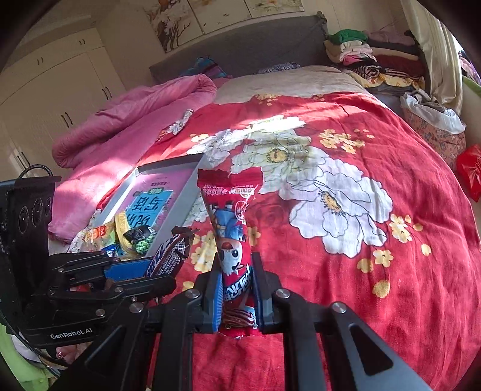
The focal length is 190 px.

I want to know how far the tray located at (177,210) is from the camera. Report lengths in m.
Estimated at 0.268 m.
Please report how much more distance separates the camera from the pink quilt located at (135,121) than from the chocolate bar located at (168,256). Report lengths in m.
0.549 m behind.
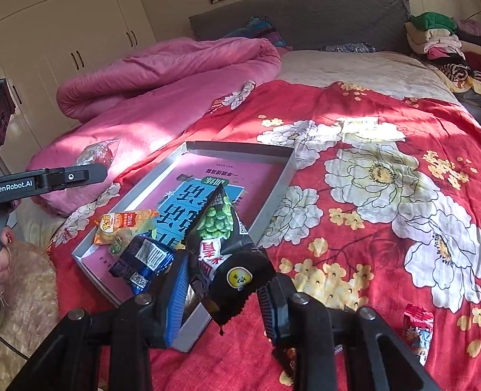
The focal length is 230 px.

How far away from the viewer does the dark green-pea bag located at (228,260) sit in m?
That's 0.103 m.
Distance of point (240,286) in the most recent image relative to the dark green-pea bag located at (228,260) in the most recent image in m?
Just about 0.013 m.
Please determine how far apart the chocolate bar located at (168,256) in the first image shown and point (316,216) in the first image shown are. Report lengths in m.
~0.157 m
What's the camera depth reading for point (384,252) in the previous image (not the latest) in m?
About 0.140 m from the camera.
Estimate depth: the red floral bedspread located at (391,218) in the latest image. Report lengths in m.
Looks like 0.213 m.
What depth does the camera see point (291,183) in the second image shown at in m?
0.321 m from the camera.
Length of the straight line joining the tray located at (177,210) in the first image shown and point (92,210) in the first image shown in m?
Somewhere around 0.369 m.
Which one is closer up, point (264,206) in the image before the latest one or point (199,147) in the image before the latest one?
It looks like point (264,206) in the image before the latest one is nearer.
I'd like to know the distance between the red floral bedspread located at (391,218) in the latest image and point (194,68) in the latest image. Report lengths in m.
Roughly 0.807 m.
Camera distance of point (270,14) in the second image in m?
I'd estimate 1.529 m.
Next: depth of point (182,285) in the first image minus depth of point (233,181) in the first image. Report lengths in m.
It's 0.101 m farther away.
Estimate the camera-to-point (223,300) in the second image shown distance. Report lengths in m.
Estimated at 0.102 m.
